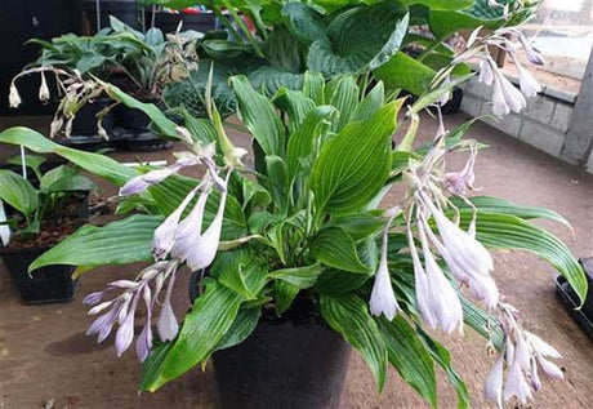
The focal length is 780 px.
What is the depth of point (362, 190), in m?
0.821
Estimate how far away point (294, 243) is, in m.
0.910
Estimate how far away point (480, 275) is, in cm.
60.6
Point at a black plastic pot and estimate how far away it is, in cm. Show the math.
Pixel: (281, 364)
Endpoints: (213, 360), (347, 368)
Apparent span = √((347 - 213)² + (368 - 360)²) = 134 px
True span ≈ 15.5 cm
Depth = focal length × true span / apparent span = 780 × 15.5 / 134 = 90.2 cm
